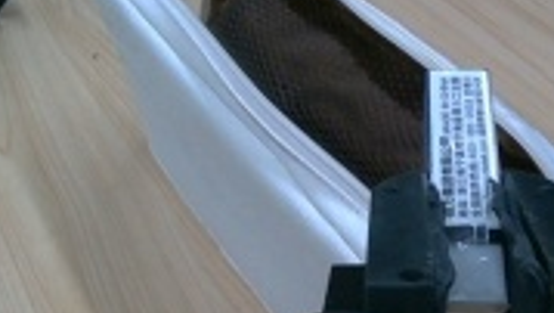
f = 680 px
- Quick one: depth of the pouch at (267, 119)? Reply in plain English.
- The camera's distance to the pouch at (267, 119) comes out to 20 centimetres.
- is the camera less than 48 centimetres away from the point at (277, 113)
Answer yes or no.
- yes
- closest to cam between the point at (481, 1) and the point at (221, 289)? Reply in plain English.
- From the camera's viewpoint, the closer of the point at (481, 1) and the point at (221, 289) is the point at (221, 289).
